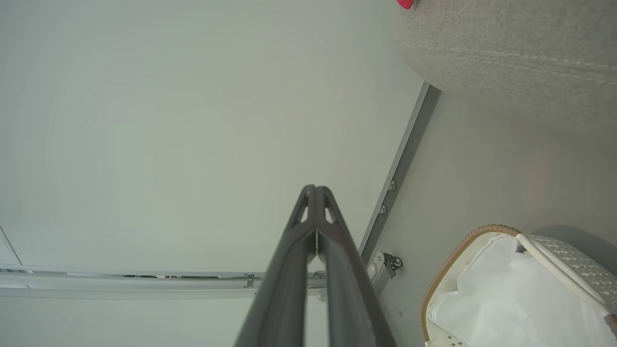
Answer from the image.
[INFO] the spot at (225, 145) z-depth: 63.9 centimeters.
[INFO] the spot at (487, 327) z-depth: 40.7 centimeters.
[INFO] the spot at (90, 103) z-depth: 53.4 centimeters.
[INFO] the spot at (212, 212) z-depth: 73.5 centimeters.
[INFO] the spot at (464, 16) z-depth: 19.0 centimeters.
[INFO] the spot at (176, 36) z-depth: 50.5 centimeters.
